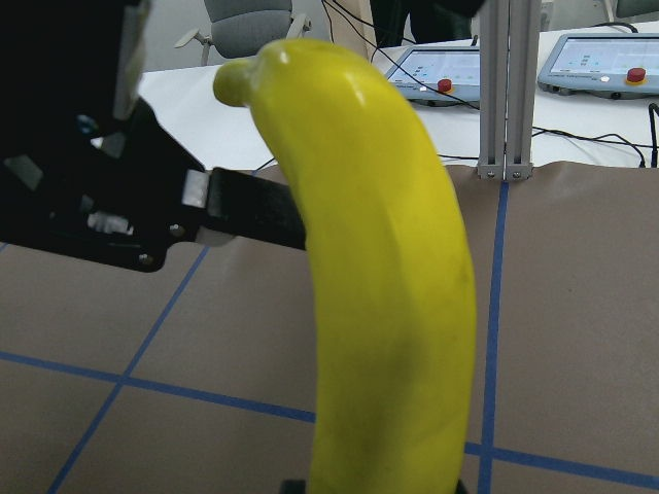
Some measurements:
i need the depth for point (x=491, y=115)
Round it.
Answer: 59 cm.
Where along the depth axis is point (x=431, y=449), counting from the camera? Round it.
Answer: 12 cm.
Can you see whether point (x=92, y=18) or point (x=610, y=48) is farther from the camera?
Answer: Point (x=610, y=48).
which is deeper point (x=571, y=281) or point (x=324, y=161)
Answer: Point (x=571, y=281).
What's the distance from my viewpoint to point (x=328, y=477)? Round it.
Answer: 13 cm.
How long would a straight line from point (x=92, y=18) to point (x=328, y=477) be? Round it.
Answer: 15 cm.
